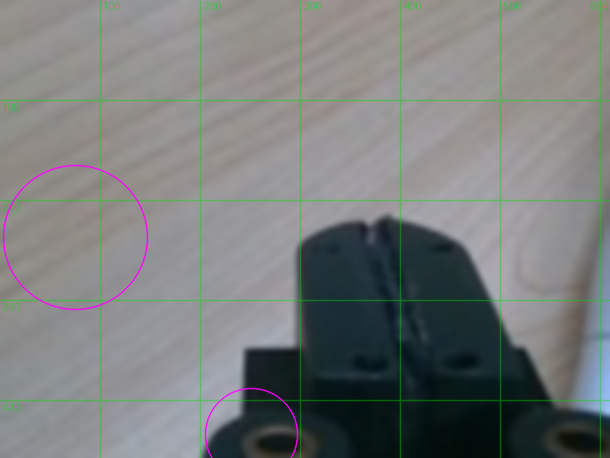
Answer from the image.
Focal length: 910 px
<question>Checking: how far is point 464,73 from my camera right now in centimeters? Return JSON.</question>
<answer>{"answer_cm": 21}</answer>
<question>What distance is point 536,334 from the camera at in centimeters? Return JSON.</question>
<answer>{"answer_cm": 18}</answer>
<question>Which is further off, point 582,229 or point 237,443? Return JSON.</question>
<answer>{"answer": "point 582,229"}</answer>
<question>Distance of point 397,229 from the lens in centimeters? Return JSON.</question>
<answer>{"answer_cm": 10}</answer>
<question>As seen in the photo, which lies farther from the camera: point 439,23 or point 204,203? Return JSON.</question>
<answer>{"answer": "point 439,23"}</answer>
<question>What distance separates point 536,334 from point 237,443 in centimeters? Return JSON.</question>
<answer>{"answer_cm": 12}</answer>
